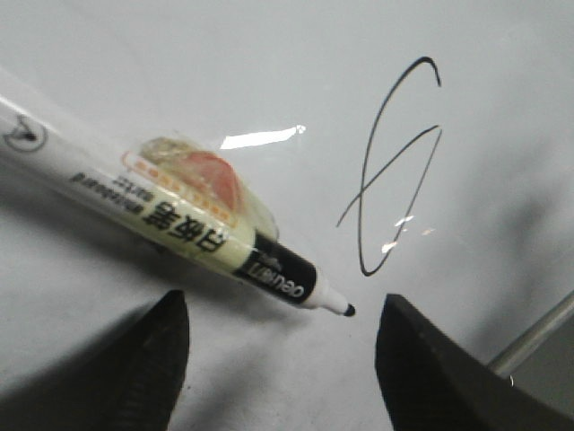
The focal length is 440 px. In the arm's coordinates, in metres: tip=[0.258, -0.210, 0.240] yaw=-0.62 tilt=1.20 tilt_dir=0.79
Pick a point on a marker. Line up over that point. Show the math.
Marker: pixel (132, 190)
Where the gripper would land: (222, 398)
Error right in the image ≈ -0.046 m
Error up in the image ≈ 0.010 m
Image right, in the arm's axes = (cos(yaw), sin(yaw)) = (cos(-0.62), sin(-0.62)) = (0.814, -0.581)
Image up, in the arm's axes = (-sin(yaw), cos(yaw)) = (0.581, 0.814)
Move = error right × image right + error up × image up = -0.046 × (0.814, -0.581) + 0.010 × (0.581, 0.814) = (-0.032, 0.035) m
Goal = tip + move = (0.258, -0.210) + (-0.032, 0.035) = (0.226, -0.175) m
Distance to move = √((-0.032)² + 0.035²) = 0.047 m
Lined up before the move (within 0.02 m)? 0.047 ≥ 0.02, so no
